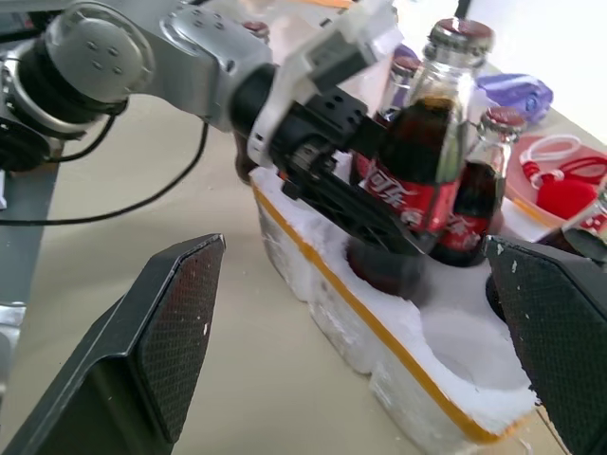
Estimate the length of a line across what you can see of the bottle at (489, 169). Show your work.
Physical span ≈ 12.3 cm
Edge pixels: (454, 265), (512, 108)
Span in the image = sqrt((512 - 454)^2 + (265 - 108)^2) = 167 px
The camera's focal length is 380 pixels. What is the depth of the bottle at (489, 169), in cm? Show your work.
Depth = focal length * physical span / span in the image = 380 * 12.3 / 167 = 28.0 cm
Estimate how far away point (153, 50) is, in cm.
20.9
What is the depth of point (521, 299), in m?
0.086
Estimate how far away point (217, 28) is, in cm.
21.6
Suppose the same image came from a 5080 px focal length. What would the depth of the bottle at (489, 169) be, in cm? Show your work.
Depth = focal length * physical span / span in the image = 5080 * 12.3 / 167 = 374.2 cm
